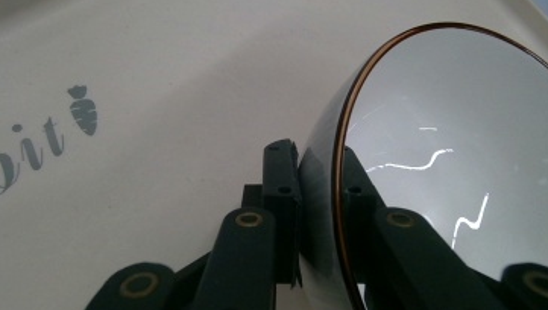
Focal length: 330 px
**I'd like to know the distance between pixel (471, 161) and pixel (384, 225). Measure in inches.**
2.9 inches

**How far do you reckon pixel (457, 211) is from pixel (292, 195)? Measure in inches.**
3.5 inches

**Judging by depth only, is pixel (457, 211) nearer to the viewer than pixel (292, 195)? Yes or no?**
no

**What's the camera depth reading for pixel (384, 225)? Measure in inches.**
2.6 inches

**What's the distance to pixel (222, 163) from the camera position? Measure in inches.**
5.3 inches

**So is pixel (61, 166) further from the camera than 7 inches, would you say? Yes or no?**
no

